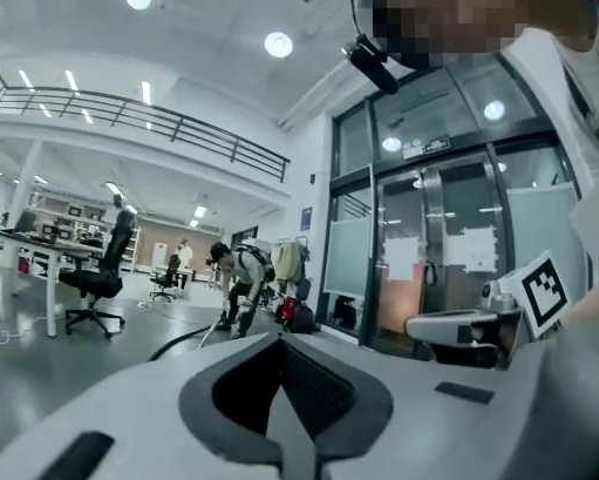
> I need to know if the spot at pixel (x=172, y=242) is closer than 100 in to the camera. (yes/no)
no
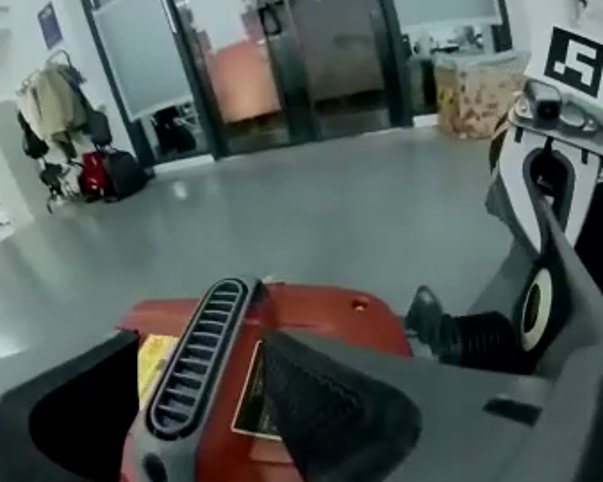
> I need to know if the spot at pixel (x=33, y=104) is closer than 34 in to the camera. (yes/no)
no
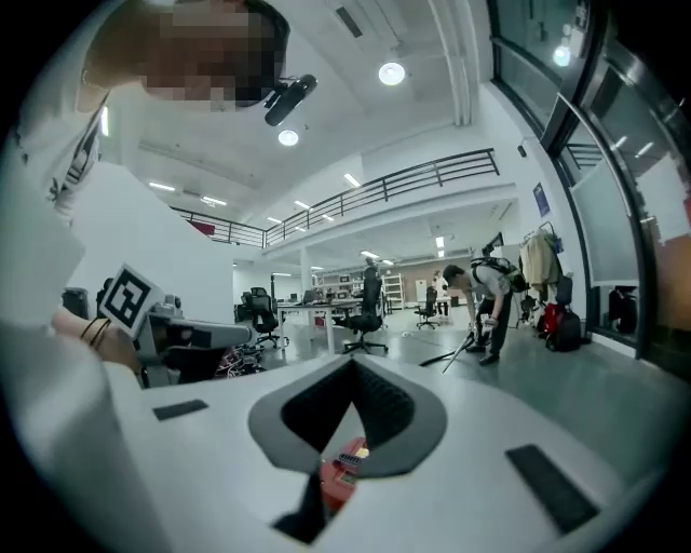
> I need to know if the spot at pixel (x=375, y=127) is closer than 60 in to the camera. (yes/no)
no
